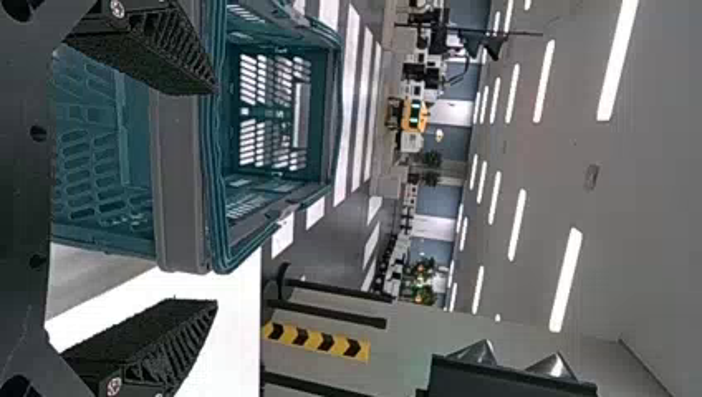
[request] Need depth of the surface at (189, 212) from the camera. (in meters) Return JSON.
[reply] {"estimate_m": 0.22}
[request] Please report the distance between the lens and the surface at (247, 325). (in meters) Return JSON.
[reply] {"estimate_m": 0.66}
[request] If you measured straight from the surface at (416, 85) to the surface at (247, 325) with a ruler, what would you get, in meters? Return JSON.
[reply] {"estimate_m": 8.68}
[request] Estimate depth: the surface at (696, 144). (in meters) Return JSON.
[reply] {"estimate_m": 2.33}
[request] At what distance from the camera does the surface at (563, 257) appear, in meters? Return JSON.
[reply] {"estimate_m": 4.10}
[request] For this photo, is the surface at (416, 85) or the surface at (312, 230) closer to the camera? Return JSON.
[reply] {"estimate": "surface at (312, 230)"}
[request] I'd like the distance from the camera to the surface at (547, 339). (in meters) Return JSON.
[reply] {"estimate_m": 2.76}
